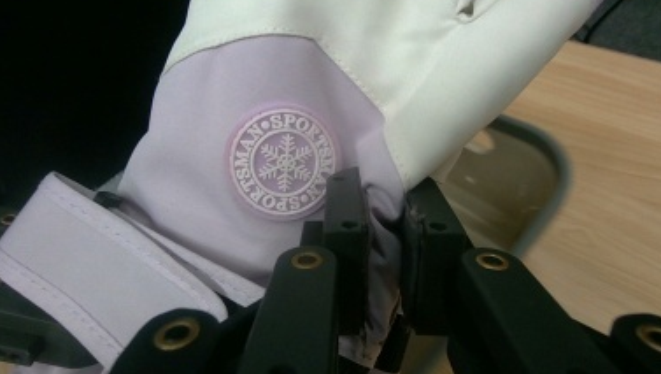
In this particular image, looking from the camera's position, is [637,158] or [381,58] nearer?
[381,58]

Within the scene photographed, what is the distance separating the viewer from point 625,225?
24.8cm

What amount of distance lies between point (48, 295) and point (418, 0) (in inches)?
4.54

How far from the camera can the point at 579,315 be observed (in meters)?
0.226

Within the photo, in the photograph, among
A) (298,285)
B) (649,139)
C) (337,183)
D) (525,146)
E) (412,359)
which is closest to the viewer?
(298,285)

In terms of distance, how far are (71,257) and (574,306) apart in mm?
258

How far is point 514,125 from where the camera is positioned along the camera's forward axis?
0.211 metres

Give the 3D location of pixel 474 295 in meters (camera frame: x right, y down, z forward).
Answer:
(0.025, 0.019, 0.064)

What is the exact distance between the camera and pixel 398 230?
9.7cm

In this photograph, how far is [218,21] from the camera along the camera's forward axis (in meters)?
0.098

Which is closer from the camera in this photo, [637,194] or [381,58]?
[381,58]

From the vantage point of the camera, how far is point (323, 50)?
99 mm

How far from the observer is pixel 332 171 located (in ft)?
0.324

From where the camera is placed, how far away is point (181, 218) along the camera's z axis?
9.8 cm

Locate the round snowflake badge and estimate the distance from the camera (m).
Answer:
(283,162), 0.096 m

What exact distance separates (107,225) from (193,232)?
0.020 metres

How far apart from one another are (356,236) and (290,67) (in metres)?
0.047

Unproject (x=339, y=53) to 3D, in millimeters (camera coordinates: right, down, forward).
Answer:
(2, -35, 100)
